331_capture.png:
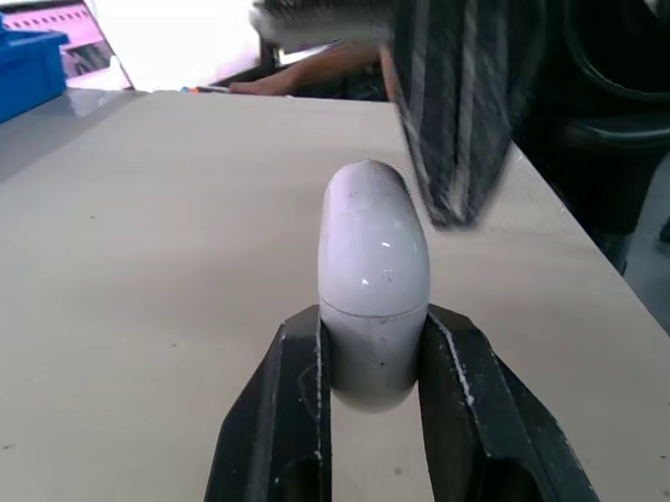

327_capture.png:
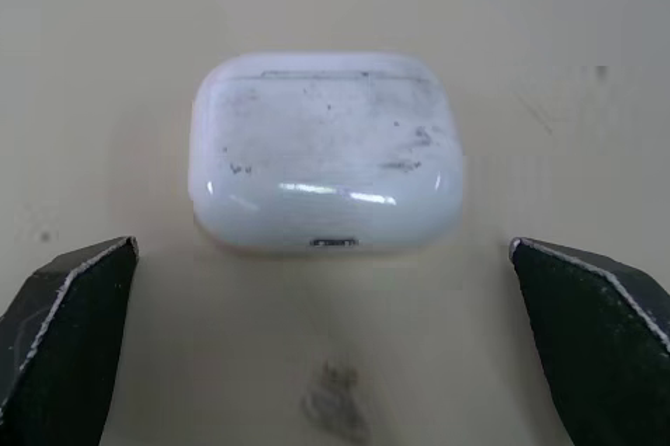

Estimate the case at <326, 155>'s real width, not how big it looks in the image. 4.9 cm.
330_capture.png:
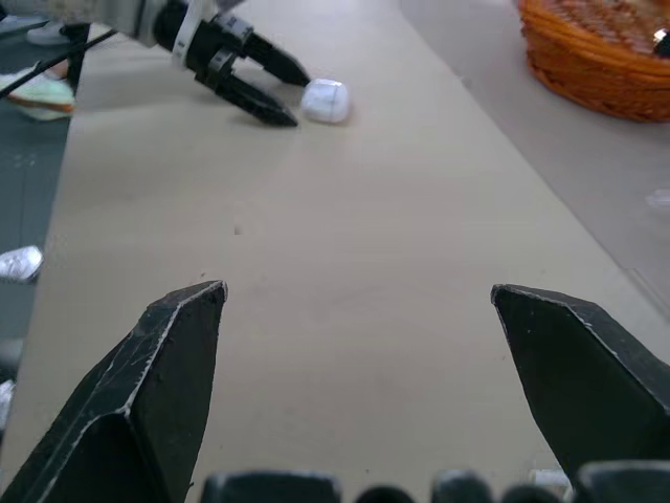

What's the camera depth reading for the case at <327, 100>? 36.6 cm.
